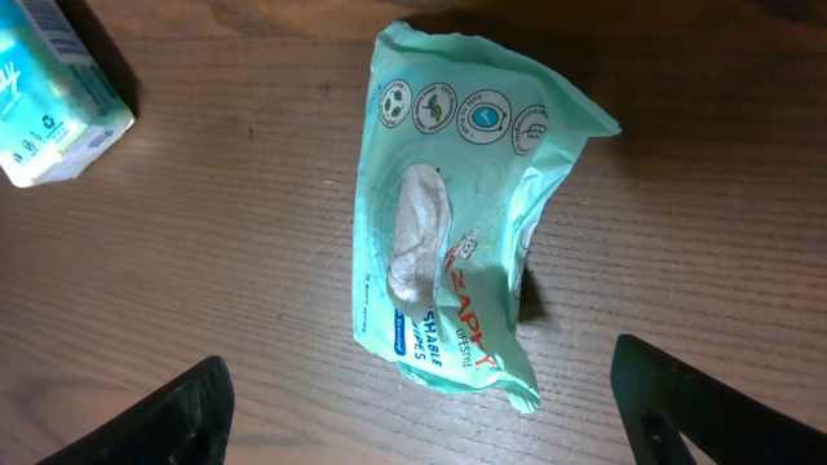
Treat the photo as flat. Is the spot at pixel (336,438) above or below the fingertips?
below
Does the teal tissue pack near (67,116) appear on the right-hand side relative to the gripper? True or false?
false
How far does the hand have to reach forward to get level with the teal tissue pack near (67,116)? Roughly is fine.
9 centimeters
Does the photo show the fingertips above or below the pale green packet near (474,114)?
below
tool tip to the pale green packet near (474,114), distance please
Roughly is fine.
7 centimeters
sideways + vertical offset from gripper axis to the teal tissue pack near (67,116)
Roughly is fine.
left by 13 centimeters, then up by 5 centimeters
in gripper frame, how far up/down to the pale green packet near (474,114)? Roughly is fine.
up by 5 centimeters
